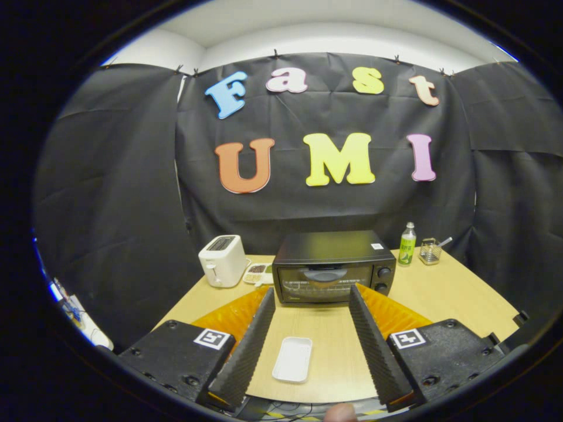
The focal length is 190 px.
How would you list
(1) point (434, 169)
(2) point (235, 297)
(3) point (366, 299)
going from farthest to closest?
1. (1) point (434, 169)
2. (2) point (235, 297)
3. (3) point (366, 299)

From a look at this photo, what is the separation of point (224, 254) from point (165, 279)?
20.04 inches

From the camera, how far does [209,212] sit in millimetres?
962

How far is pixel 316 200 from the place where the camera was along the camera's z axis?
2.944 feet

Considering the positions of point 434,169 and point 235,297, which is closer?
point 235,297

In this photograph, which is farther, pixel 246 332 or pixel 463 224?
pixel 463 224

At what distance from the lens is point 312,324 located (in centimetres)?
41.5

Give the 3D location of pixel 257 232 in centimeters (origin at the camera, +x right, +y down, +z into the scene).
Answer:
(-12.6, 12.4, 95.3)

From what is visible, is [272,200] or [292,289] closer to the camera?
[292,289]

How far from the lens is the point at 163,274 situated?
0.768 meters

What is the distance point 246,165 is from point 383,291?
845mm

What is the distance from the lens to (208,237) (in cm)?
100.1

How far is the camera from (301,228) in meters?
0.919

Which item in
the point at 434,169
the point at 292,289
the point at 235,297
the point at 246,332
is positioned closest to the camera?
the point at 246,332

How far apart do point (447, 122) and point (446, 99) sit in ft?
0.795

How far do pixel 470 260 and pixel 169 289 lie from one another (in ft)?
6.042

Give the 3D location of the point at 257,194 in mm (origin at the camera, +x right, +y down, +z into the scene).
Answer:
(-119, -94, 926)

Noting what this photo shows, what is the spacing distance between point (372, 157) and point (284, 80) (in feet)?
2.333

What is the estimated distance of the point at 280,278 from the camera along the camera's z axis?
1.543ft

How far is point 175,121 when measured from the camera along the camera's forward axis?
841mm

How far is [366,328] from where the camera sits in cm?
8.0

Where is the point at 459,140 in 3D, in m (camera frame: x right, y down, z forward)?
(1.073, -0.533, 0.682)

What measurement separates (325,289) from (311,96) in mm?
1010
